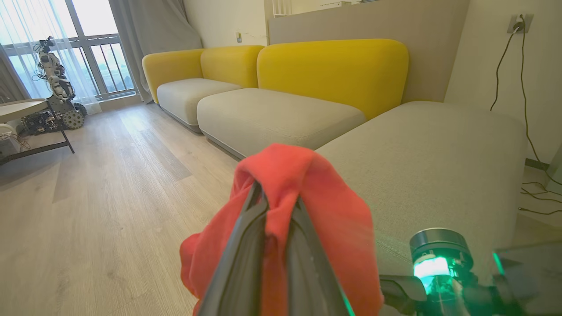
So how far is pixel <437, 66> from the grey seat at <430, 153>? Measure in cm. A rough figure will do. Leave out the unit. 83
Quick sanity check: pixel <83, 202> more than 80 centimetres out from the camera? yes
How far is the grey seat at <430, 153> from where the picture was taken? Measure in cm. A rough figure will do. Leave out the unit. 64
